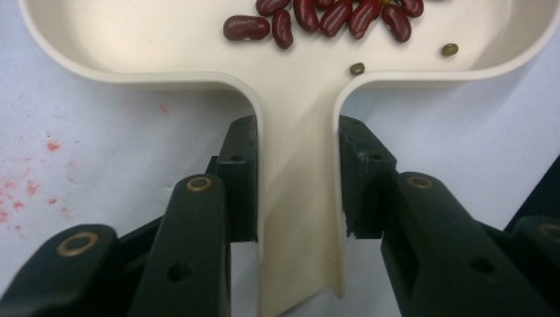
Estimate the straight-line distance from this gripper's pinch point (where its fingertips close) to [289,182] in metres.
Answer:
0.015

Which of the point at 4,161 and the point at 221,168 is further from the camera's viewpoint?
the point at 4,161

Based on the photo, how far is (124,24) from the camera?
103 mm

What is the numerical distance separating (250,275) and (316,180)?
42 mm

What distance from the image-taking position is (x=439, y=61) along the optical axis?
0.102 metres

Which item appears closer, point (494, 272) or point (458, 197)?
point (494, 272)

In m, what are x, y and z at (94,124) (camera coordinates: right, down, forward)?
(-0.072, -0.013, 0.110)

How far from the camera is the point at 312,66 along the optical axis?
10.1 centimetres

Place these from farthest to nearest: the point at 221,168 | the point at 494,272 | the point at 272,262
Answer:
the point at 272,262
the point at 221,168
the point at 494,272

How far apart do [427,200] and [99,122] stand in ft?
0.377

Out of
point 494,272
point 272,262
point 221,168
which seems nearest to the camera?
point 494,272

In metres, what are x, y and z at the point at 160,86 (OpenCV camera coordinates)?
(-0.036, -0.022, 0.087)

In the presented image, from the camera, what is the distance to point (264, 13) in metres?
0.099

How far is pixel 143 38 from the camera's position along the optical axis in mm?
102

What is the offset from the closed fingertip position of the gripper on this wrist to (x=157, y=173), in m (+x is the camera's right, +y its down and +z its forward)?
(-0.052, 0.010, 0.002)

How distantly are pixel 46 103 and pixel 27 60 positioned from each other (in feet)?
0.061

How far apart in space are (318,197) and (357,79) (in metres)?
0.041

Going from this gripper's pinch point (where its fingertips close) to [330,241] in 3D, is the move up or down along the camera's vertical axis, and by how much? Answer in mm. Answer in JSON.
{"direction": "down", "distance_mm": 33}

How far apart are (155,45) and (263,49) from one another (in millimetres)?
39

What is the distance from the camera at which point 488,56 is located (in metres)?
0.099

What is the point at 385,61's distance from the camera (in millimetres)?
101

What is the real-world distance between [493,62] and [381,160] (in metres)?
0.062

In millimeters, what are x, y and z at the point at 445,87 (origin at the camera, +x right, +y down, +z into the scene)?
(62, -27, 107)

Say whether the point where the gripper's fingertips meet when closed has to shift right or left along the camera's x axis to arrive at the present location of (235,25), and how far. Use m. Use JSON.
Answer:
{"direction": "left", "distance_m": 0.020}

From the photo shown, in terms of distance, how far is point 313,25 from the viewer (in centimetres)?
9.8

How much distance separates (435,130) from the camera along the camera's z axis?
11.0cm
